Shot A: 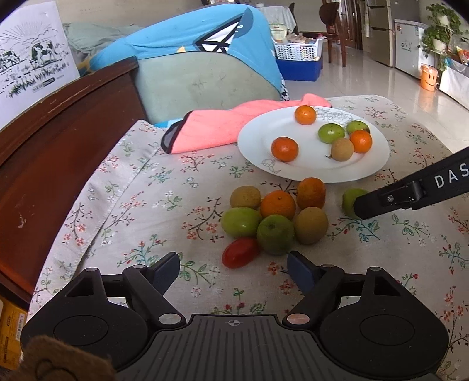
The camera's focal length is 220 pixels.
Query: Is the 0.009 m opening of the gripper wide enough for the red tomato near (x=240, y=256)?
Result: no
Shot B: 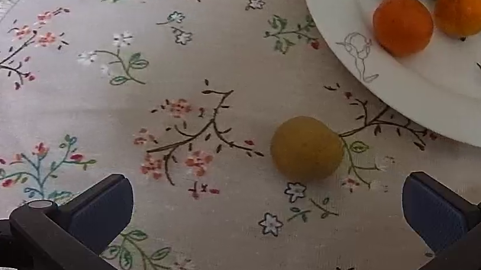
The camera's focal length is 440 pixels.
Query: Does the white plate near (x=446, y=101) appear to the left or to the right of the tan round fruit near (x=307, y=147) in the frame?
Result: right
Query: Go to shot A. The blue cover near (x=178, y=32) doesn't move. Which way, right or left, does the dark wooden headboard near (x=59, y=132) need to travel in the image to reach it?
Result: right
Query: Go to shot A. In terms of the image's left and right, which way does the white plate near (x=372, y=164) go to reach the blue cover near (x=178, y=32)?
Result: left
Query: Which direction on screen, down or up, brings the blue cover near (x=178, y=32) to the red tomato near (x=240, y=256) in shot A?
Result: down
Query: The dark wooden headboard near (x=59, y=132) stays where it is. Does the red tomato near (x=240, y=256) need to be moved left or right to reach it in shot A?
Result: left
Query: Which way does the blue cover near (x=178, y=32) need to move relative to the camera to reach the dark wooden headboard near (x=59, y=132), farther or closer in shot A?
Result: closer
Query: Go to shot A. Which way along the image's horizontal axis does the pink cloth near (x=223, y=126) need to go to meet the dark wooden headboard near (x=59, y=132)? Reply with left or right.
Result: left
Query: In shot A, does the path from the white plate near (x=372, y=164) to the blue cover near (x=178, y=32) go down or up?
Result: up
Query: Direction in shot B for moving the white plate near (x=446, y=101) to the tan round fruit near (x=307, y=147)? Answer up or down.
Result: down
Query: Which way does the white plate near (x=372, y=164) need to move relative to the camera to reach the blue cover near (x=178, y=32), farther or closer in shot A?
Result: farther
